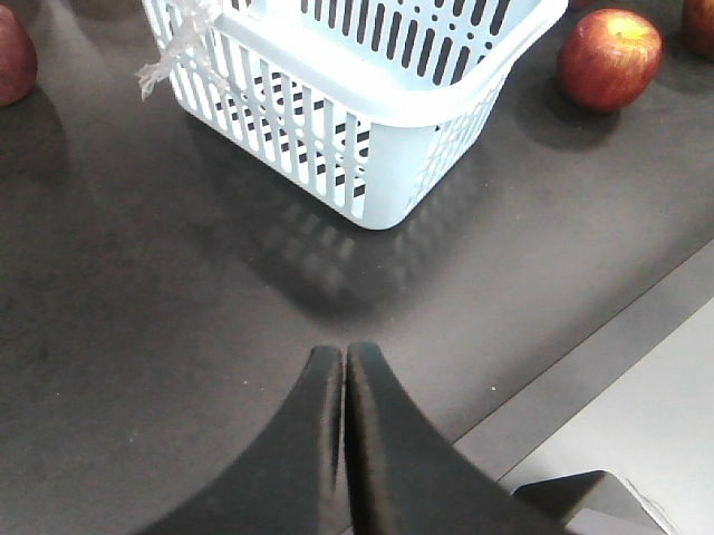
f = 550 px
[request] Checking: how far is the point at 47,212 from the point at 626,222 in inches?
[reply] About 17.0 in
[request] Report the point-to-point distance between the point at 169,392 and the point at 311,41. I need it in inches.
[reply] About 13.5 in
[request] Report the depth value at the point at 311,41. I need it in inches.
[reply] About 20.3 in
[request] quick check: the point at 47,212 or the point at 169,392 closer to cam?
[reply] The point at 169,392
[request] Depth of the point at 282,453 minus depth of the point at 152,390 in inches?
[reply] About -10.3 in
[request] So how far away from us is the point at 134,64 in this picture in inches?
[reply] About 19.5 in
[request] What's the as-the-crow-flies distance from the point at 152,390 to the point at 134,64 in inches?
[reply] About 12.0 in
